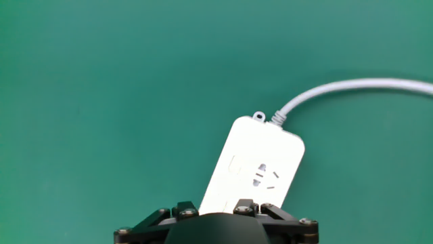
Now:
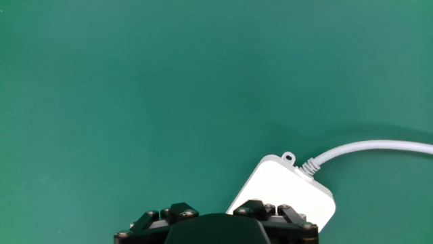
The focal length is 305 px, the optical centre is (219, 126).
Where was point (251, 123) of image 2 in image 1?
[222, 94]
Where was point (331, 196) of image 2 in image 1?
[300, 139]
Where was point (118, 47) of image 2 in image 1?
[98, 52]
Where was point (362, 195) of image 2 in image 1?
[331, 137]
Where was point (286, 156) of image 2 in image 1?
[257, 116]
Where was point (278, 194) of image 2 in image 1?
[254, 147]
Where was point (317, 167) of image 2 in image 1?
[284, 117]
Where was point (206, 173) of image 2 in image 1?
[190, 148]
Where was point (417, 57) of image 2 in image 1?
[349, 9]
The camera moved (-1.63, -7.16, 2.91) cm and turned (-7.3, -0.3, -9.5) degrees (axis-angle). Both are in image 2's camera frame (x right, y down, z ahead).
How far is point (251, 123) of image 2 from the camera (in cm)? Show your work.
In image 1: (222, 94)
Lens distortion: small
Corrected for the turn = (222, 94) rotated by (7.3, 0.3, 9.5) degrees = (232, 55)
Disparity in y = 55 - 123 = -68 px
Pixels from centre = 55 - 126 = -71 px
Depth = (focal length × move down - pixels from centre × move ahead) / disparity = (305 × (-7.16) - (-71) × 2.91) / (-68) = (-2183.8 - (-206.61)) / (-68) = -1977.19 / (-68) = 29.1 cm
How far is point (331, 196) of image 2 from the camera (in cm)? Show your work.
In image 1: (300, 139)
Lens distortion: small
Corrected for the turn = (300, 139) rotated by (7.3, 0.3, 9.5) degrees = (302, 114)
Disparity in y = 114 - 196 = -82 px
Pixels from centre = 114 - 126 = -12 px
Depth = (focal length × move down - pixels from centre × move ahead) / disparity = (305 × (-7.16) - (-12) × 2.91) / (-82) = (-2183.8 - (-34.92)) / (-82) = -2148.88 / (-82) = 26.2 cm
